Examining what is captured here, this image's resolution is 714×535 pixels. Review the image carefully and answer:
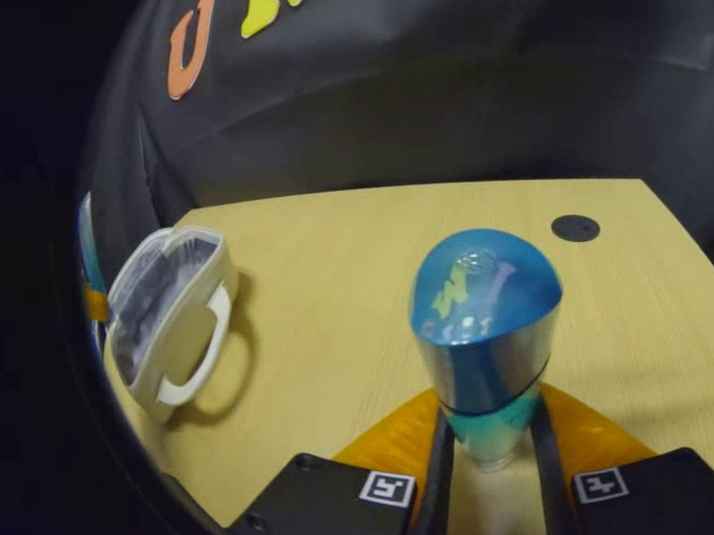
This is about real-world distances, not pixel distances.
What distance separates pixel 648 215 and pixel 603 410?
0.29m

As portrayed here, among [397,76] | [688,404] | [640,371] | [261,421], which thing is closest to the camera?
[688,404]

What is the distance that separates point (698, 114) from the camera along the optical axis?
0.832ft

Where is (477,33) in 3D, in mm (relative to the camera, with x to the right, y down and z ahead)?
(121, -341, 322)

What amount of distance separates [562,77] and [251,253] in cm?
51.0

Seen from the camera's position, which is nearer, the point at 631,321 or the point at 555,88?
the point at 631,321

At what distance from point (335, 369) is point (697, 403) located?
26.8 centimetres

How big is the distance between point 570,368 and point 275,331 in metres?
0.26

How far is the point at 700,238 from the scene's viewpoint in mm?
385

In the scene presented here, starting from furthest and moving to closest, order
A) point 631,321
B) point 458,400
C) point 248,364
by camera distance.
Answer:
point 248,364 > point 631,321 > point 458,400

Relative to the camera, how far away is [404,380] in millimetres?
238

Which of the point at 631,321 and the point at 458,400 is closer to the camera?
the point at 458,400

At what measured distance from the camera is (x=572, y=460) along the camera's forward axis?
2.88 inches

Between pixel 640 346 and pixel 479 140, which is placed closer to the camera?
pixel 640 346

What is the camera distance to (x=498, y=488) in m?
0.15

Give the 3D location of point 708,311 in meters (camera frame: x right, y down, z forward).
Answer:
(0.272, 0.056, 0.164)

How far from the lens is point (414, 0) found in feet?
1.05

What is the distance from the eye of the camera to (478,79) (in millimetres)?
372

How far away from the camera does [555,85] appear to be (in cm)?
33.2

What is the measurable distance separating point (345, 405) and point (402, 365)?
5.8 centimetres

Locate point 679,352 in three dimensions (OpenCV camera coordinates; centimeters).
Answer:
(21.8, 8.2, 15.7)

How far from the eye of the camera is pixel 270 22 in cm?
44.0

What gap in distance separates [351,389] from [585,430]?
18.4 centimetres
